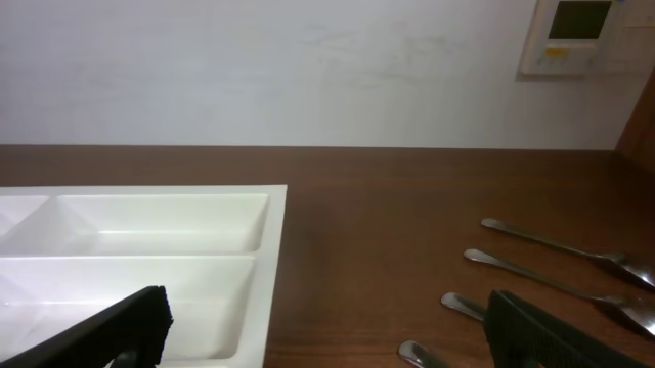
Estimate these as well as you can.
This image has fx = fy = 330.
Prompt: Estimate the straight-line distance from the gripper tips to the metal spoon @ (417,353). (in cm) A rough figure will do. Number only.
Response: 21

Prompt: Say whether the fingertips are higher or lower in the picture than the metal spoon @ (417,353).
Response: higher

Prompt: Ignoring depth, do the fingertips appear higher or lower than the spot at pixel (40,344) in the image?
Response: higher

